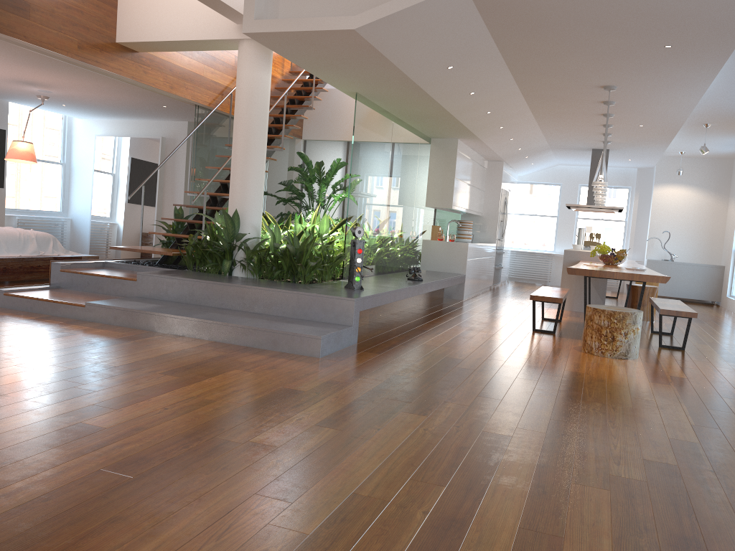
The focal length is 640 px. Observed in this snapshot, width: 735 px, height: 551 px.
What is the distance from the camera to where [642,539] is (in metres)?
2.07

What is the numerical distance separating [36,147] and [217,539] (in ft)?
33.1

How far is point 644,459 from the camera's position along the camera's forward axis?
285cm

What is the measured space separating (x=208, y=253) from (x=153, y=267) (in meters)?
0.59

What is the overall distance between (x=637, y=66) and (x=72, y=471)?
213 inches

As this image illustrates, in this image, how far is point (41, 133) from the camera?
10.3 m

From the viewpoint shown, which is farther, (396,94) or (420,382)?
(396,94)

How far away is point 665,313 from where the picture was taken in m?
5.95

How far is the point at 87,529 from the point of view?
6.06 feet

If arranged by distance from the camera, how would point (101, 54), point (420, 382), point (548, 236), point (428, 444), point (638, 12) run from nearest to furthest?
point (428, 444), point (420, 382), point (638, 12), point (101, 54), point (548, 236)

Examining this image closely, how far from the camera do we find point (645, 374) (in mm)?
4777

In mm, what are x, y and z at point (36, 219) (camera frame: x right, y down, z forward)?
(-5296, -901, 10177)

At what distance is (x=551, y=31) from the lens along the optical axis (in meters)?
4.84

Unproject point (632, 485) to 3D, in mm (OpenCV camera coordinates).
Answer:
(1053, 833, 2526)

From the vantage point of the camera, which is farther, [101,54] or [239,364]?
[101,54]

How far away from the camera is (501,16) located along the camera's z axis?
4598 millimetres

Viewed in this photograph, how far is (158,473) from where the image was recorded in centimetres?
228

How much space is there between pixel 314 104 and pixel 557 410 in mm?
7872

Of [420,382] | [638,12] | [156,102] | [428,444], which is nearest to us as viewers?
[428,444]

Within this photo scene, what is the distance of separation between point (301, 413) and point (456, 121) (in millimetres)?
5323

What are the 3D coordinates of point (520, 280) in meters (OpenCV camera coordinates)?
(3.30, 0.12, 13.77)

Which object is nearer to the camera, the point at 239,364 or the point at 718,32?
the point at 239,364

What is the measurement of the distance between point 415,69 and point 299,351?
2.63m
